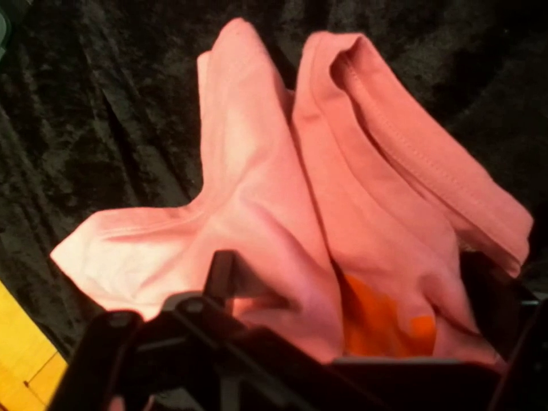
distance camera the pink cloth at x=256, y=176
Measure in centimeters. 16 centimeters
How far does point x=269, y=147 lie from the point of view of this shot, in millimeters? 158 millimeters
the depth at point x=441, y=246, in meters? 0.15 meters
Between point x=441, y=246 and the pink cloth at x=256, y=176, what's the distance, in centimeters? 7 centimeters
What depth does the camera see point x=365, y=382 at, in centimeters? 9 centimeters
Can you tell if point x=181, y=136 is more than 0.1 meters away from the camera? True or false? true
